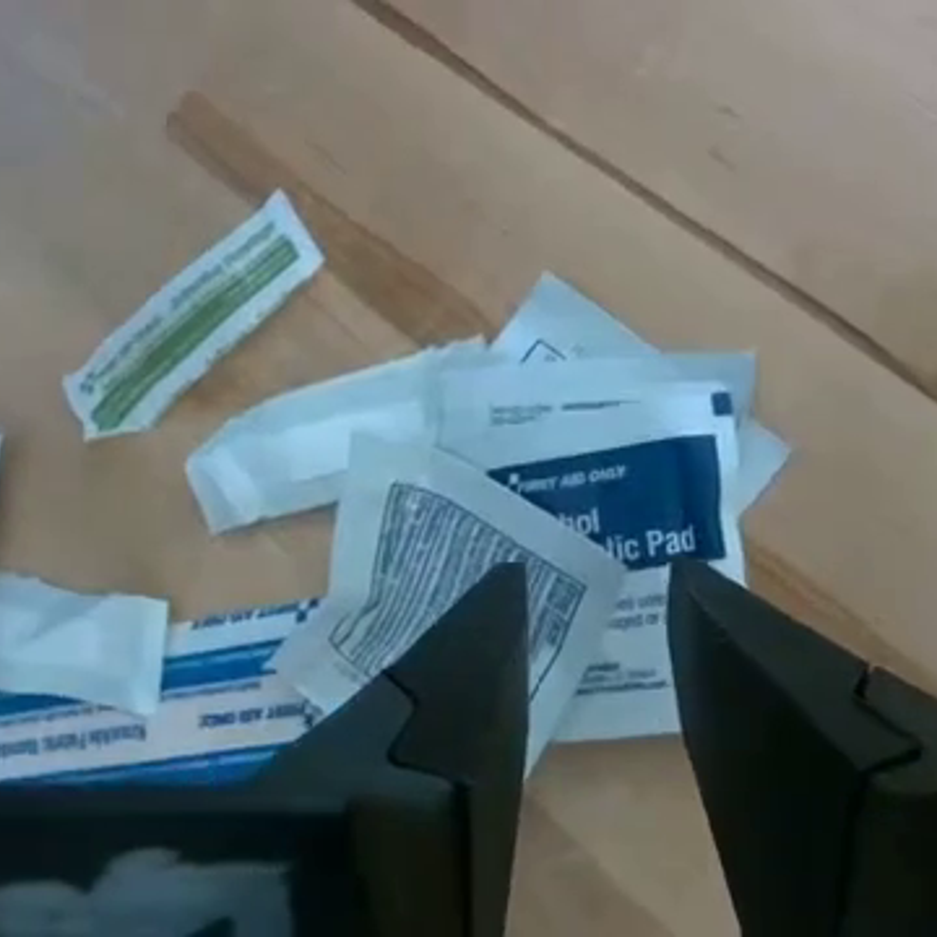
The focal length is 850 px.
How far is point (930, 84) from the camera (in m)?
0.132
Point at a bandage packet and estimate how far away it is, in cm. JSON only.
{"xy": [16, 737], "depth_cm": 16.3}
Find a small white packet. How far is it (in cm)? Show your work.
Position in the image: (232, 287)
Edge pixels: (83, 422), (300, 224)
Apparent size = √((300 - 83)² + (422 - 224)²) = 294 px
True size ≈ 6.0 cm
Distance = focal length × true size / apparent size = 850 × 6.0 / 294 = 17.3 cm
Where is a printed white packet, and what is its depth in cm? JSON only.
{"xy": [433, 524], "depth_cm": 14.5}
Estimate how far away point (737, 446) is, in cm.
13.3
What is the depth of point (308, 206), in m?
0.161
